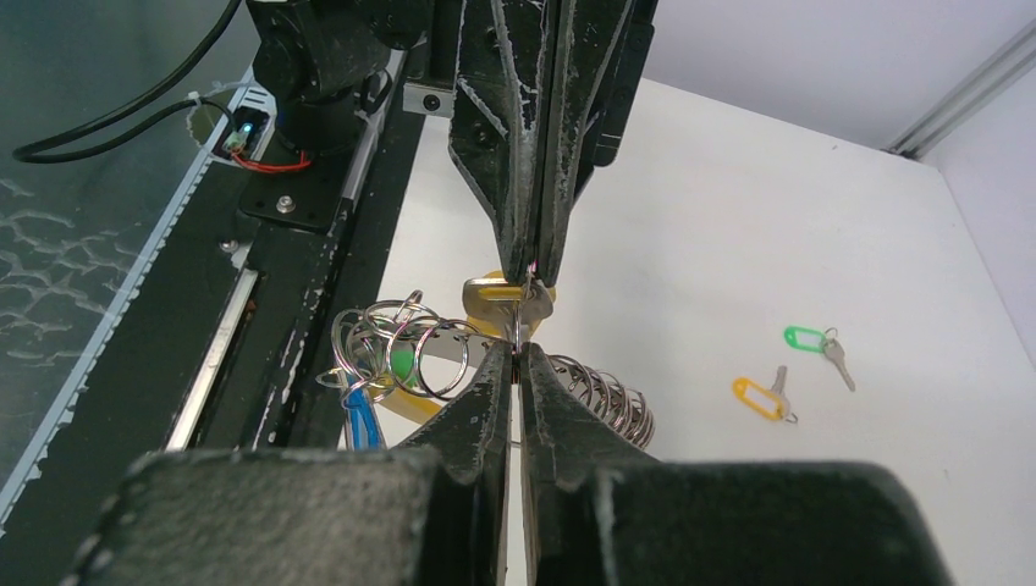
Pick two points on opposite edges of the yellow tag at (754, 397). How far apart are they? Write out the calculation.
True span ~ 5.4 cm
Endpoints: (733, 386), (787, 414)
Span in the image = sqrt((787 - 733)**2 + (414 - 386)**2) = 61 px
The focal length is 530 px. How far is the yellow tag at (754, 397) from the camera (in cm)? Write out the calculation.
Depth = focal length * true span / span in the image = 530 * 5.4 / 61 = 46.9 cm
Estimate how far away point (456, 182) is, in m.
0.492
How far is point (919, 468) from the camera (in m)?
0.466
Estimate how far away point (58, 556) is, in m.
0.281
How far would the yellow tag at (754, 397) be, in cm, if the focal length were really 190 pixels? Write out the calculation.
Depth = focal length * true span / span in the image = 190 * 5.4 / 61 = 16.8 cm
